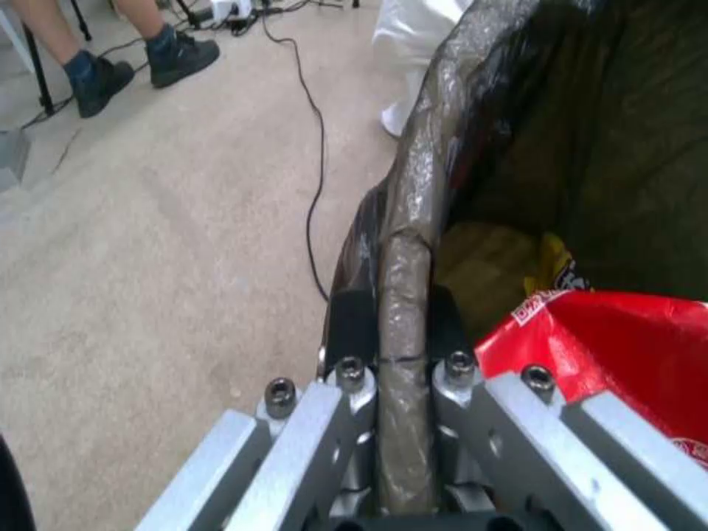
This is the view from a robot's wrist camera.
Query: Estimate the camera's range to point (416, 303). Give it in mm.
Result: Estimated at 109 mm.
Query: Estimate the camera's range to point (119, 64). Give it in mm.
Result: Estimated at 1418 mm.
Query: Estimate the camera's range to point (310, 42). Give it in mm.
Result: Estimated at 1408 mm.
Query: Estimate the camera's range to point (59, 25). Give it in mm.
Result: Estimated at 1186 mm.
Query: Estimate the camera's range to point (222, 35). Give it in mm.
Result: Estimated at 1578 mm.
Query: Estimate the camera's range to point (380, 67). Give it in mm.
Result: Estimated at 1213 mm.
